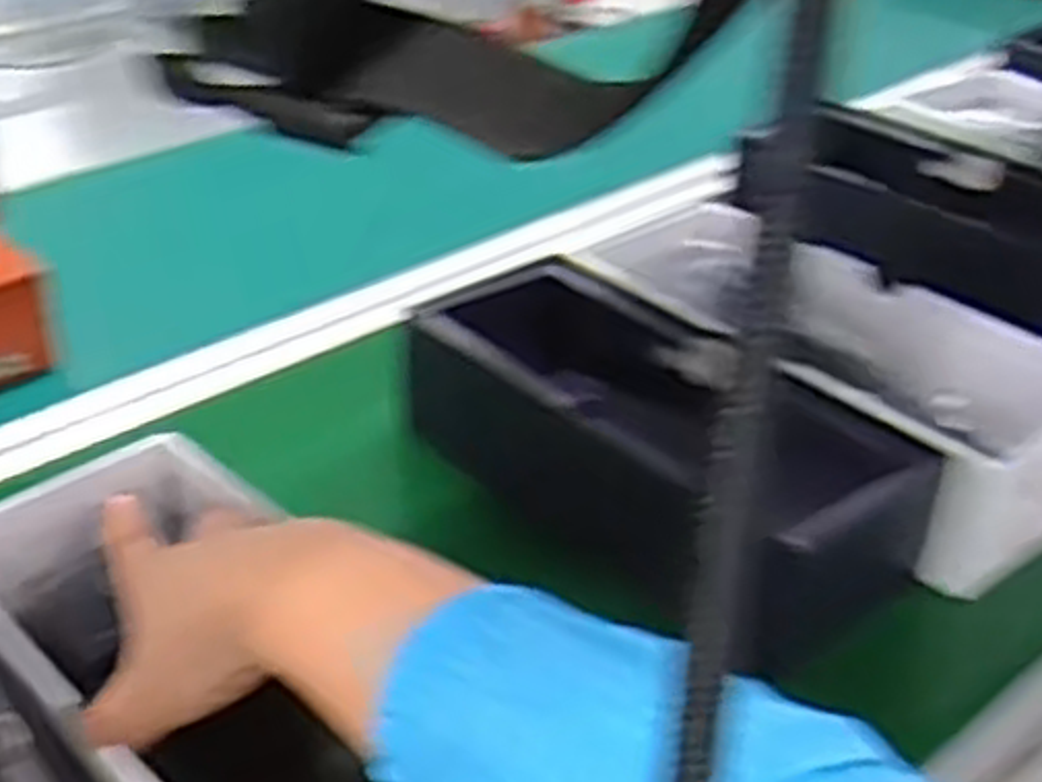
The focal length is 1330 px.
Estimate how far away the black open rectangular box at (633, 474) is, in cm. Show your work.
Edge pixels: (407, 325), (907, 585)
Physical span: about 28.0 cm
Span in the image = sqrt((907 - 407)^2 + (585 - 325)^2) = 564 px
Depth = focal length * physical span / span in the image = 1330 * 28.0 / 564 = 66.0 cm
